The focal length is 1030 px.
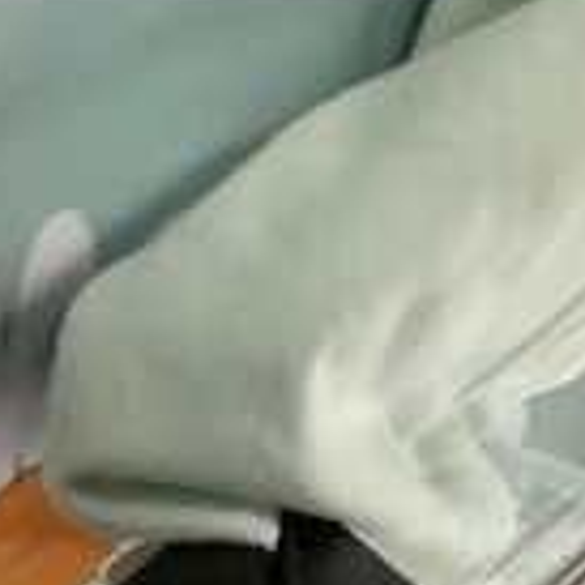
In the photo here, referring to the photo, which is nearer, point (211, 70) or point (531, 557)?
point (211, 70)

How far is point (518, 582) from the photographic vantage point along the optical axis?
1.425 feet

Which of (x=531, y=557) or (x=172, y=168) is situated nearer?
(x=172, y=168)

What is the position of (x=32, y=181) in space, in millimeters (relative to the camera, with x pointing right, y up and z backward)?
(-36, 15, -141)

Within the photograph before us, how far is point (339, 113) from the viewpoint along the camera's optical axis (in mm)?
184

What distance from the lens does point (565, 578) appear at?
495 mm

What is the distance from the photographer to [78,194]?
149 mm

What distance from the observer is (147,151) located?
0.155 m

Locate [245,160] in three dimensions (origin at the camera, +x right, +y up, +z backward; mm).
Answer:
(-8, 22, -174)

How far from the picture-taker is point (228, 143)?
168 mm

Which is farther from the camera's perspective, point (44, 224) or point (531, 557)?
point (531, 557)

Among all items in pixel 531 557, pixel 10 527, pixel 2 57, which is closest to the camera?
pixel 2 57

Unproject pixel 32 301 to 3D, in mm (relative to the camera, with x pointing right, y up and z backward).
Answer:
(-38, -1, -150)

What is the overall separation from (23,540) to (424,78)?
11.0 centimetres

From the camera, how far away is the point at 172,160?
0.526 ft

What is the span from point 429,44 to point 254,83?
0.146ft

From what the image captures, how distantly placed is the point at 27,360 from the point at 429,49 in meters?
0.096

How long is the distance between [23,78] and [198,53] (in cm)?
3.1

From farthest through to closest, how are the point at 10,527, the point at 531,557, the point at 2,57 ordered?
the point at 531,557, the point at 10,527, the point at 2,57

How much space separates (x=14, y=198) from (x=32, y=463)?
4.7cm

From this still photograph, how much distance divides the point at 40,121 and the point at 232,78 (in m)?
0.036

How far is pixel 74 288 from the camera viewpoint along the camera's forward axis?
156 mm

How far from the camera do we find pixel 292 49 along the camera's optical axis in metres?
0.170
